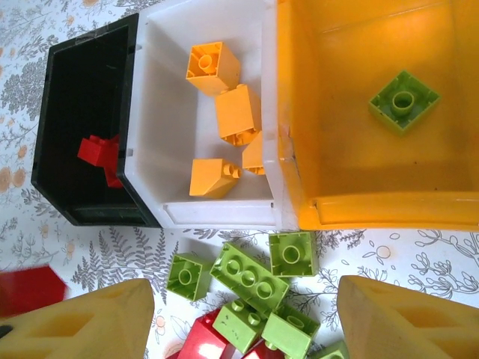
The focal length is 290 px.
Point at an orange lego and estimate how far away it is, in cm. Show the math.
Location: (213, 71)
Opposite edges: (188, 68), (240, 68)
Size in the image = 240 - 188 = 52 px
True size ~ 4.9 cm
Depth = focal length * true size / size in the image = 290 * 4.9 / 52 = 27.3 cm
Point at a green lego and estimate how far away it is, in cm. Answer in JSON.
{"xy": [406, 100], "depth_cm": 19.8}
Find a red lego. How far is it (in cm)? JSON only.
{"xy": [97, 151], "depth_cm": 26.9}
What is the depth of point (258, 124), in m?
0.238
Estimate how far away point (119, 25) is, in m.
0.251
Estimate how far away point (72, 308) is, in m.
0.071
